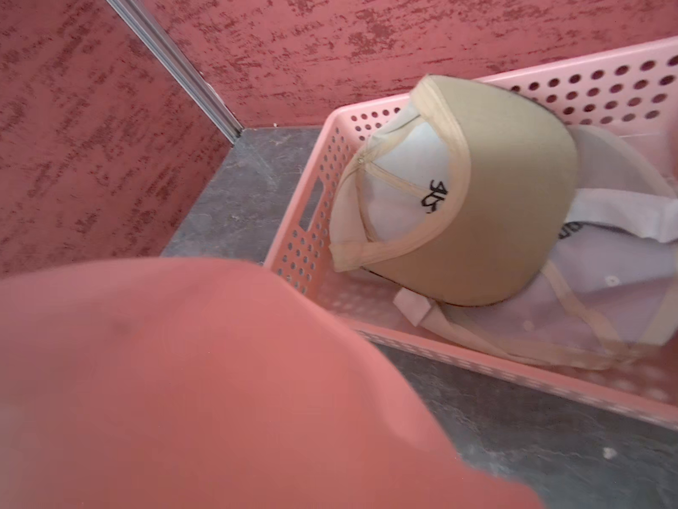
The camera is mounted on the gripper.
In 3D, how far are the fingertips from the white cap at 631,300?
Approximately 22.7 cm
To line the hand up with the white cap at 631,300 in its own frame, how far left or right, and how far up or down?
Right by 20.3 cm; down by 2.7 cm
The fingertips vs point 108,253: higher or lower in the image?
Lower
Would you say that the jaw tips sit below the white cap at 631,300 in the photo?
Yes
